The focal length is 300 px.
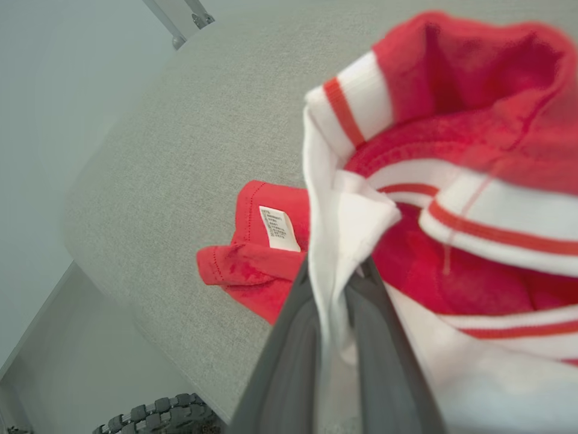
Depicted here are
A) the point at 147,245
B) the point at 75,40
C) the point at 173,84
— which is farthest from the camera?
the point at 75,40

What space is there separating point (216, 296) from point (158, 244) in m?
0.094

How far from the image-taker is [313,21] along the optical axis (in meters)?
0.330

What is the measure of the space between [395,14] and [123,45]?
2.638 ft

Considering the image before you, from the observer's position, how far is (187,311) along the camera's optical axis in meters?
0.250

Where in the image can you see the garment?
[483, 121]

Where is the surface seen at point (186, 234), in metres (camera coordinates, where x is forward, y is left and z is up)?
(0.280, 0.091, -0.016)

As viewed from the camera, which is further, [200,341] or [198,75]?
[198,75]

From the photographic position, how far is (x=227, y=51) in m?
0.392

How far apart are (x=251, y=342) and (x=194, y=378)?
59mm

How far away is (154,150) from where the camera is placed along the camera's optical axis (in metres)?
0.364

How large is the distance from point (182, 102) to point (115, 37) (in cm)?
61.1

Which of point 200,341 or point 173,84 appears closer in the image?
point 200,341

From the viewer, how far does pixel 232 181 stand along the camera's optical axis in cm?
27.9

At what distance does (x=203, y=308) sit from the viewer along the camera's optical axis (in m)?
0.241

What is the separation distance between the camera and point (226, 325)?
0.225 m

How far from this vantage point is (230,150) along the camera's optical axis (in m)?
0.299

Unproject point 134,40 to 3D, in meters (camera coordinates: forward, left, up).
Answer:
(0.830, 0.411, 0.472)
